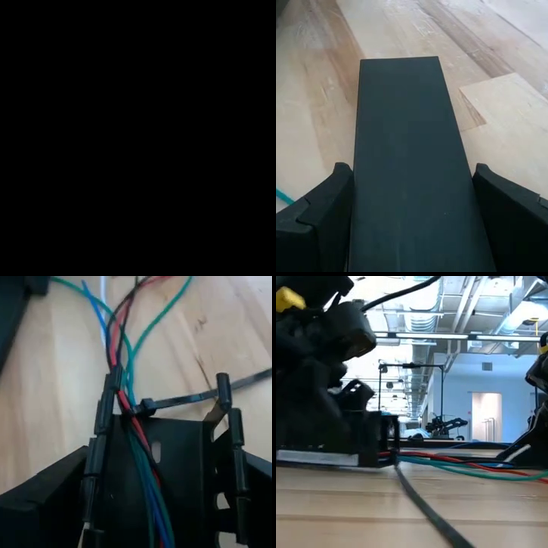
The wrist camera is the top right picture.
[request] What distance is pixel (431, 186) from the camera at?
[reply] It's roughly 9.3 centimeters from the lens.
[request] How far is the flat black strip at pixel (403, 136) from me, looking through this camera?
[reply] 10.7 centimeters.
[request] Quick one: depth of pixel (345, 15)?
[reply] 18.3 centimeters, roughly.
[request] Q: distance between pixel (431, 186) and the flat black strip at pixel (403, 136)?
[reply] They're about 2.7 centimeters apart.
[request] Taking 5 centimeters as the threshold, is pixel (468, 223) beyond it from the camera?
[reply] Yes.
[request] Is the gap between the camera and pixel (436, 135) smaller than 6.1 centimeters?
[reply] No.
